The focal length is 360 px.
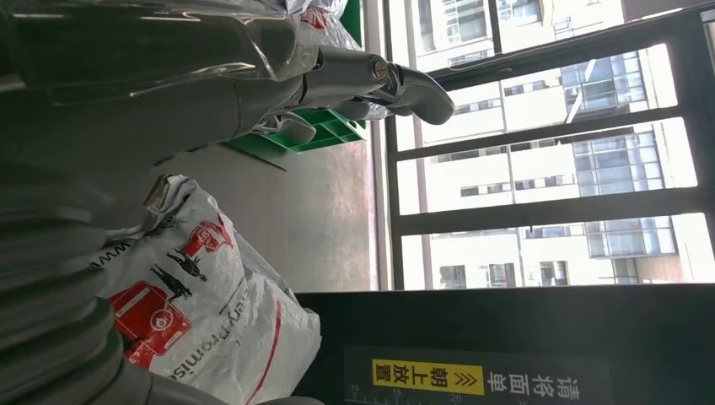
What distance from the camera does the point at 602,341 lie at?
259mm

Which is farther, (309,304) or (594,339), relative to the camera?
(309,304)

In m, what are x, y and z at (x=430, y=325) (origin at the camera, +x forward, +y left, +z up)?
(0.311, -0.061, -0.102)

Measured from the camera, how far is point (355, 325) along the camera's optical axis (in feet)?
1.111

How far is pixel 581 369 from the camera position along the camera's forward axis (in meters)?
0.262

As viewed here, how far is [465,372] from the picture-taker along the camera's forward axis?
0.294m

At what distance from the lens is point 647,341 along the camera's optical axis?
0.814ft

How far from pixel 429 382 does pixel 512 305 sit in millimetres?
95

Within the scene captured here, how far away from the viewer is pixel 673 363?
24.1 centimetres

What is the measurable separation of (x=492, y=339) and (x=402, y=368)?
81 millimetres

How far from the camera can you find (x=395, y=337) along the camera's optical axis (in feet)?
1.054

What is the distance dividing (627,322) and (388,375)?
189 millimetres

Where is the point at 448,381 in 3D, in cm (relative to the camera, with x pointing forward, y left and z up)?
(29.7, -7.4, -14.5)

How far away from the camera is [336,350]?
342 mm

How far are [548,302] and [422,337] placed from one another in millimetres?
104

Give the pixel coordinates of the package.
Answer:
[211, 320]
